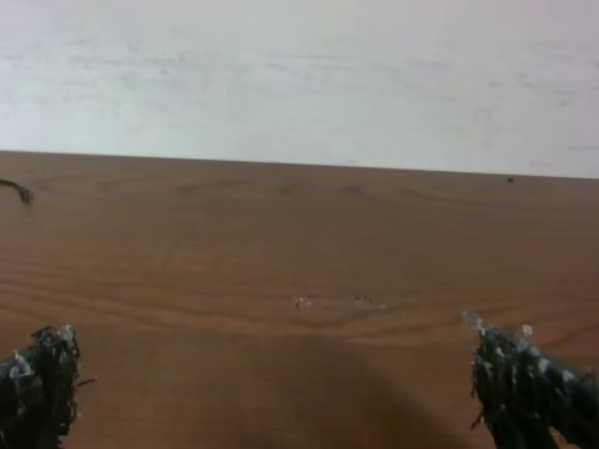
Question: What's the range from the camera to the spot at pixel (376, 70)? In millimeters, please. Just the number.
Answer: 555

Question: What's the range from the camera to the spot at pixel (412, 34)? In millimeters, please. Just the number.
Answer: 535

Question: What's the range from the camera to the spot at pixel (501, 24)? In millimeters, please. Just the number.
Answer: 533

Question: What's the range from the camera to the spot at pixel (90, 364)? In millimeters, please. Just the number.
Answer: 282

